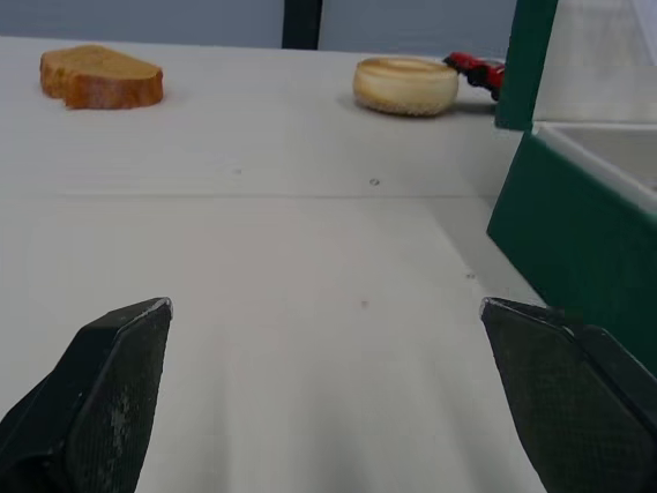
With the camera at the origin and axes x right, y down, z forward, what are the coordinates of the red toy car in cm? [17.1, -17.0, 39.4]
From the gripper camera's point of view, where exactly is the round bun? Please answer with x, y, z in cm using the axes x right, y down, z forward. [8.7, -15.2, 37.8]
